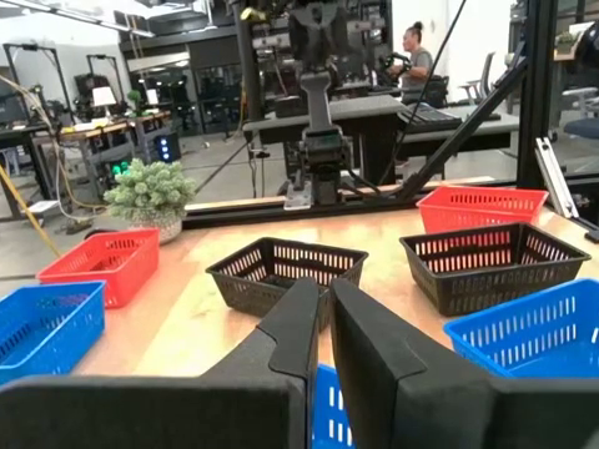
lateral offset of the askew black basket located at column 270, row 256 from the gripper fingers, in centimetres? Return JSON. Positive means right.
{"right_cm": -2.9}
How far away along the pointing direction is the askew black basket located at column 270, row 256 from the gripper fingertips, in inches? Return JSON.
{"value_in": 15.7}
